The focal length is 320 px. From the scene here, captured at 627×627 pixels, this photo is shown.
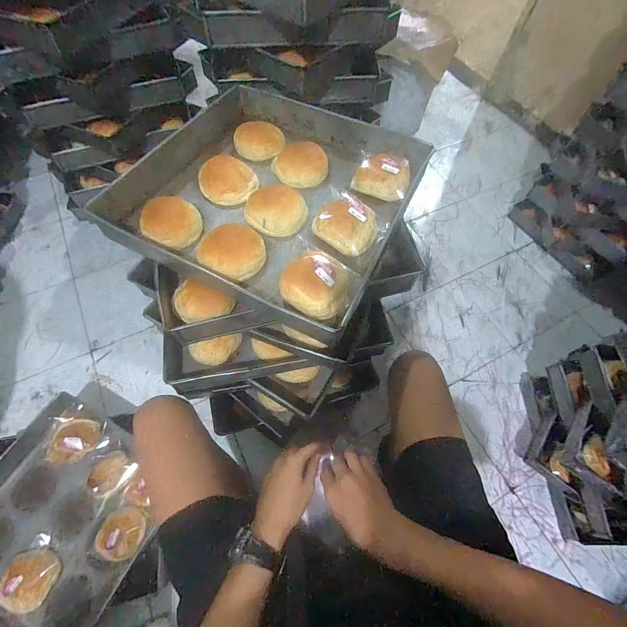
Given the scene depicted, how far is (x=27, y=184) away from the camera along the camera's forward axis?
115.8cm

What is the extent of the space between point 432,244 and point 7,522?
1444 mm

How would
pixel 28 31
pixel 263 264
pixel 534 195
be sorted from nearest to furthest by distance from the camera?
pixel 263 264 < pixel 28 31 < pixel 534 195

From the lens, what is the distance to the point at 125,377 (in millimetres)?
942

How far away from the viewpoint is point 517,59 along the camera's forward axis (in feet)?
4.45

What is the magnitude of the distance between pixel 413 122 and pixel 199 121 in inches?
42.15

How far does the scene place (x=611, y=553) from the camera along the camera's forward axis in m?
0.75

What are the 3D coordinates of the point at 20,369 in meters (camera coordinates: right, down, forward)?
(-0.846, 0.162, 0.919)

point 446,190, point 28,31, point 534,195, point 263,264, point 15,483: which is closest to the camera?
point 263,264

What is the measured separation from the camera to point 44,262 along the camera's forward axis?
107.7 centimetres

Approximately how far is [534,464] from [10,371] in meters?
1.45

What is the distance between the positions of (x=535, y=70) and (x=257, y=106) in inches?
54.22

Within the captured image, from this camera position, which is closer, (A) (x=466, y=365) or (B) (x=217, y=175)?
(B) (x=217, y=175)

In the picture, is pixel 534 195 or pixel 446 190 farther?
pixel 446 190

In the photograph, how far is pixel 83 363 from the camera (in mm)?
944

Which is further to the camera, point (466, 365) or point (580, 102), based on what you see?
point (580, 102)

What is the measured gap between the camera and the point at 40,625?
620mm

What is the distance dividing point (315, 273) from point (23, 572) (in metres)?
0.85

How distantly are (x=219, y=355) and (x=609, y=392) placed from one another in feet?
2.62

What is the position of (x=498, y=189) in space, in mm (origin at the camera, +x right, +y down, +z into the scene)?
(763, -512, 1310)

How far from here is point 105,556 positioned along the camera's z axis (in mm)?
678

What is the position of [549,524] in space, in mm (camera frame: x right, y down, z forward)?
(584, 522, 788)

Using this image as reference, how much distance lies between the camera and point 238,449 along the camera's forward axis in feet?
2.82
